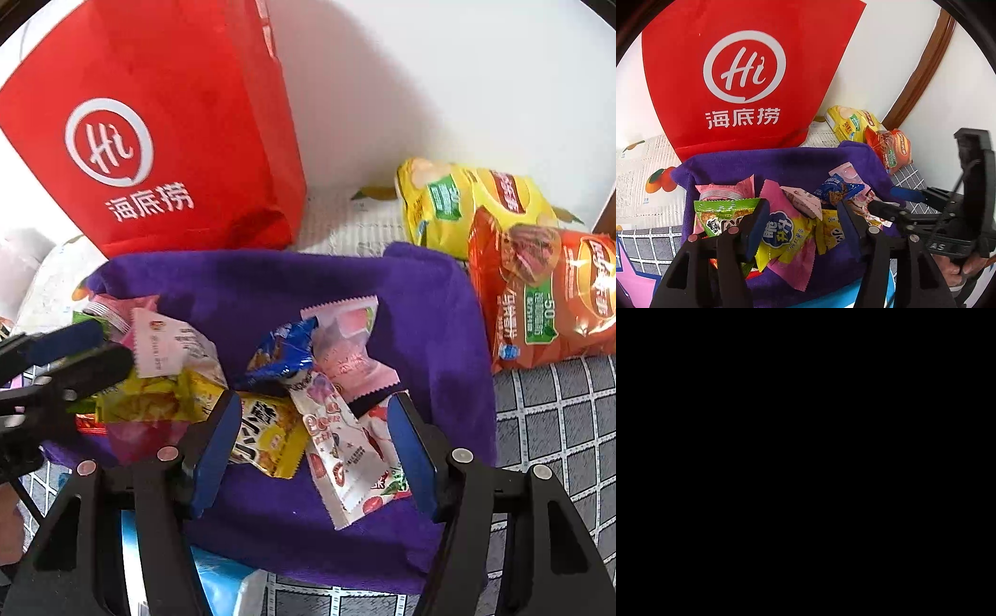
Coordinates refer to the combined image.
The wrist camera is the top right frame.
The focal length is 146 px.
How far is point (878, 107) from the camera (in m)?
0.472
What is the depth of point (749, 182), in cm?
18.1
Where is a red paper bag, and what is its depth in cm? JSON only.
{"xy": [744, 78], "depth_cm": 12.2}
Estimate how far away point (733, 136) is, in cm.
18.4
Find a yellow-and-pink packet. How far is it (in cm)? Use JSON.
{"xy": [782, 230], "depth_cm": 12.4}
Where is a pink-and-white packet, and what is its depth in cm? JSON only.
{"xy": [803, 199], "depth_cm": 15.7}
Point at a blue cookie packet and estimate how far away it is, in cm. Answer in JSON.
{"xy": [837, 189], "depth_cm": 20.8}
